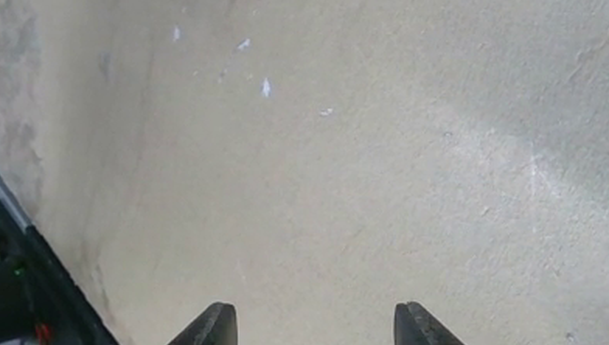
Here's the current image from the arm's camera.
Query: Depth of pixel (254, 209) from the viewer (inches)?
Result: 11.8
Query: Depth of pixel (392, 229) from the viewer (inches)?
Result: 9.3
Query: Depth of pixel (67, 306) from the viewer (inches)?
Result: 19.1
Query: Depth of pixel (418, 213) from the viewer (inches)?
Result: 8.9
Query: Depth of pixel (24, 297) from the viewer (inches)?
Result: 20.5
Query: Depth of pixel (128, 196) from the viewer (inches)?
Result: 15.6
